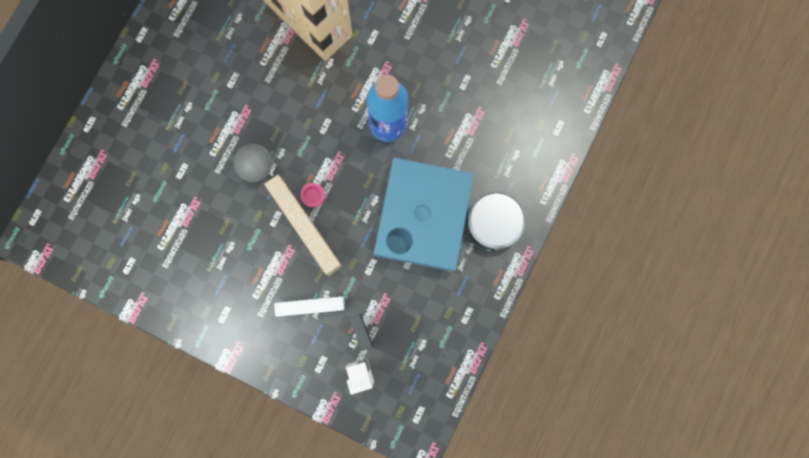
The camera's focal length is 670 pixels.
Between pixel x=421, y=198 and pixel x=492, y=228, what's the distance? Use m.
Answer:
roughly 0.11 metres
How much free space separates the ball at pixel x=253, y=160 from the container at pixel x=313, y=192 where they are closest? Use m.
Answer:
roughly 0.05 metres
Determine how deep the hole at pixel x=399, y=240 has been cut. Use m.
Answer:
roughly 0.03 metres
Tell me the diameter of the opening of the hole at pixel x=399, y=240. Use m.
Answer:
roughly 0.04 metres
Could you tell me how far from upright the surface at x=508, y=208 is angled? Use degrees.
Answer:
roughly 90 deg
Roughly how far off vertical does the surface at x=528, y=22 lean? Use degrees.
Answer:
roughly 90 deg
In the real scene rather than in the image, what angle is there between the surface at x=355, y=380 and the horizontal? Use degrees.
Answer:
roughly 0 deg
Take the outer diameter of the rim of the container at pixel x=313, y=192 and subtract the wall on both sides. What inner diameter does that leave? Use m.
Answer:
roughly 0.03 metres
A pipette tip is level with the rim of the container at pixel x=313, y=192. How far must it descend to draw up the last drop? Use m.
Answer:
roughly 0.01 metres
